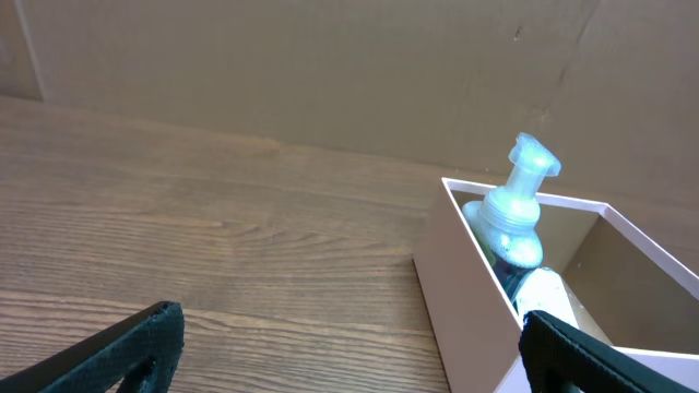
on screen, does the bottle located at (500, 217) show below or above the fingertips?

above

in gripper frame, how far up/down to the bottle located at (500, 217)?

0.061 m down

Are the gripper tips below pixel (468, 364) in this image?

no

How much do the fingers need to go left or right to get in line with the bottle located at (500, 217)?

0.116 m to the right

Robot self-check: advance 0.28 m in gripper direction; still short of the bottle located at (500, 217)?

no

